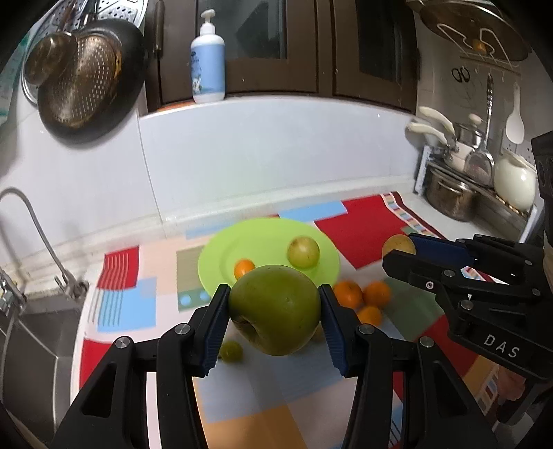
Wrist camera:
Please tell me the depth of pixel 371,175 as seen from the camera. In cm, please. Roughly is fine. 50
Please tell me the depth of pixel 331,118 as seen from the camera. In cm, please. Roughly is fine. 38
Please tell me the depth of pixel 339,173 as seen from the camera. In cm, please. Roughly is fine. 46
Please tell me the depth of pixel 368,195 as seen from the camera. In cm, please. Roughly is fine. 50
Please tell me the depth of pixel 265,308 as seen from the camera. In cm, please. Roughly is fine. 9
